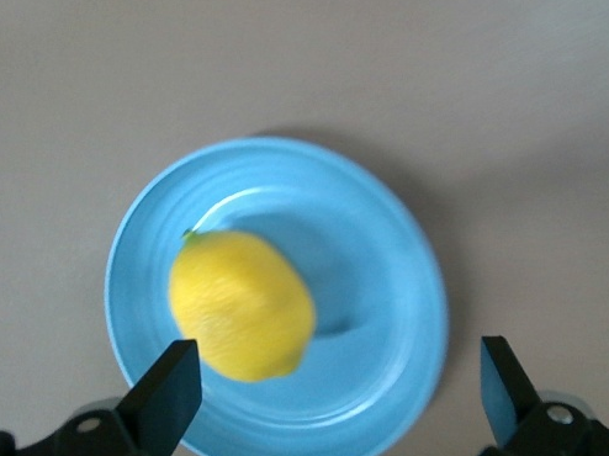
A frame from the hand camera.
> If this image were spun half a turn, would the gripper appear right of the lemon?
No.
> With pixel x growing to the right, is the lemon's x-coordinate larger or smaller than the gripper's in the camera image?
Smaller.
